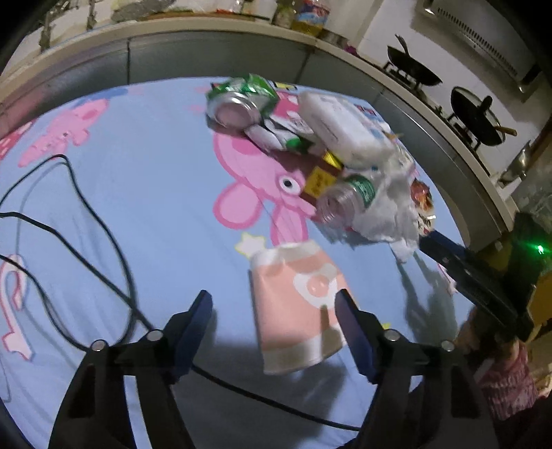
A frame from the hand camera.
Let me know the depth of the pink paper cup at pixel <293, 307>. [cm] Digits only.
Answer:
13.2
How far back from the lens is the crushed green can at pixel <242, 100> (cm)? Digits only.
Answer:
20.3
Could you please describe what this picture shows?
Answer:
A black gripper is positioned near a pale pink cup on a blue patterned cloth, with cans and other crumpled litter behind it and a black cable to the left.
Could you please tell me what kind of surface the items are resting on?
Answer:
A table with a printed cloth
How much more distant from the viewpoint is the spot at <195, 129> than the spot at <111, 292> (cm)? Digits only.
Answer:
10.6
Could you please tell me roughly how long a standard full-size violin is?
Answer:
About 60 centimetres
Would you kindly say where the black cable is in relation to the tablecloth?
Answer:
The black cable is lying on top of the tablecloth.
